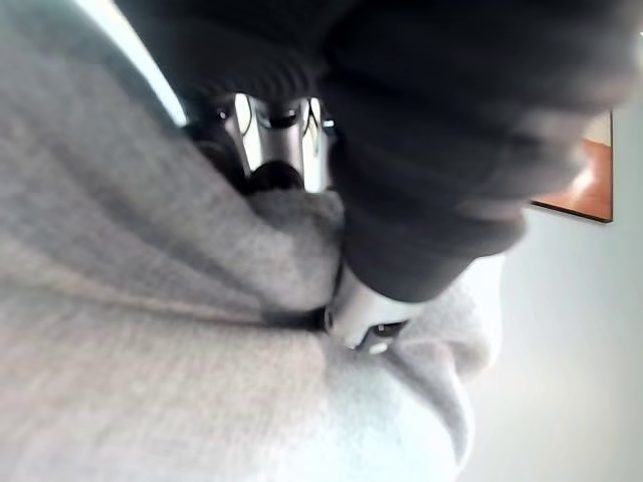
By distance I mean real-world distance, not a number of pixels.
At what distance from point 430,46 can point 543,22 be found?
0.043 feet

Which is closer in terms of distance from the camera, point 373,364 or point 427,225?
point 427,225

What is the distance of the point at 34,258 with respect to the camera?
6.9 cm

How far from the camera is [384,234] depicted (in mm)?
65

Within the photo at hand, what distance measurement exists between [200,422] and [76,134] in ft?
0.246

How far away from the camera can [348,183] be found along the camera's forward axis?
63mm

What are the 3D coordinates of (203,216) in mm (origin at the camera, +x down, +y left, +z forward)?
(-9, 34, 81)

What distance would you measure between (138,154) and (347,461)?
0.106m

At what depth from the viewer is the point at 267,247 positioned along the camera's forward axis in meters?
0.086

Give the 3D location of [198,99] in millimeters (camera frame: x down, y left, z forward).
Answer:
(-39, 34, 79)

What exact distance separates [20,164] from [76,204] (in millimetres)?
12

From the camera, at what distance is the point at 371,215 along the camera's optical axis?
0.063 m

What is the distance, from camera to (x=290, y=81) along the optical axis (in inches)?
2.56

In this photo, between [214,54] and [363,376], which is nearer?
[214,54]

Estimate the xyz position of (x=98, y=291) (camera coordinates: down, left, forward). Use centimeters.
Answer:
(1.1, 6.0, 7.9)

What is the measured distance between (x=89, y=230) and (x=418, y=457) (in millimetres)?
123

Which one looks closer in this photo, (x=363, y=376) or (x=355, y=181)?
(x=355, y=181)

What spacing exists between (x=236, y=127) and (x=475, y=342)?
11.1 cm

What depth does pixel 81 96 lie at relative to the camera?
2.46 inches

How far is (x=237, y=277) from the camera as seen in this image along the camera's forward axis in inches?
3.44

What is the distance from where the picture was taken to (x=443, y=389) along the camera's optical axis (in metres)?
0.112
